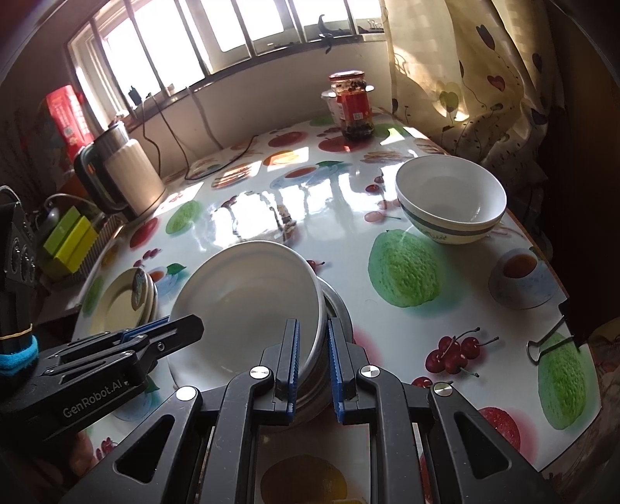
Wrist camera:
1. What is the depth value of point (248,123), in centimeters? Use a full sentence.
The distance between the lens and point (248,123) is 58.1cm.
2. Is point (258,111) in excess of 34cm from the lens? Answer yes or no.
Yes.
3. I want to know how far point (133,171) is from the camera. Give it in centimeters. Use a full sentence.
Seen from the camera, point (133,171) lies at a depth of 38.9cm.
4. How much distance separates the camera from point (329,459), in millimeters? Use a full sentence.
The z-distance from the camera to point (329,459) is 125mm.
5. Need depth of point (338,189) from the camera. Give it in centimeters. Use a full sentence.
The camera is separated from point (338,189) by 31.4cm.
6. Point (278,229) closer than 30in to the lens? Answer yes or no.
Yes.
